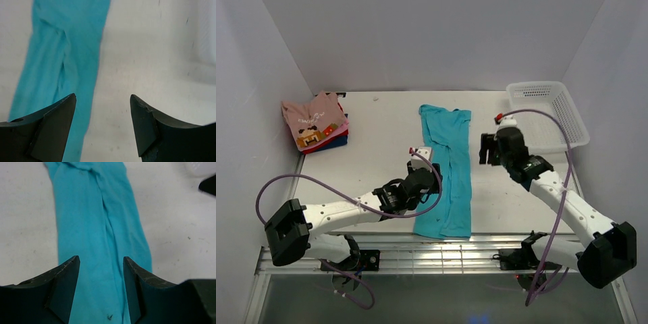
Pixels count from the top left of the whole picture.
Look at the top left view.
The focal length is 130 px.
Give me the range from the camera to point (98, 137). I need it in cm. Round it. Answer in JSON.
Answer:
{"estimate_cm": 31}
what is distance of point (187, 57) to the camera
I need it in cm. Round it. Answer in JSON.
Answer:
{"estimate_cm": 30}
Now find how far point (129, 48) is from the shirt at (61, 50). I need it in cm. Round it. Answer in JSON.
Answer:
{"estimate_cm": 16}
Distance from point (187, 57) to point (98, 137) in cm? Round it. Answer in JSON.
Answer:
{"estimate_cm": 27}
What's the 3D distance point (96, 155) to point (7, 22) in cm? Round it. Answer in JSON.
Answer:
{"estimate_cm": 40}
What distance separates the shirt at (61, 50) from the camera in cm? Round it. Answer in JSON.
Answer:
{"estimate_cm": 32}
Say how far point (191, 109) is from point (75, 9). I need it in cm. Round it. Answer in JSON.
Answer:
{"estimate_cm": 35}
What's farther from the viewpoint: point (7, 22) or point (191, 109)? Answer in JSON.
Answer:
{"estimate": "point (7, 22)"}
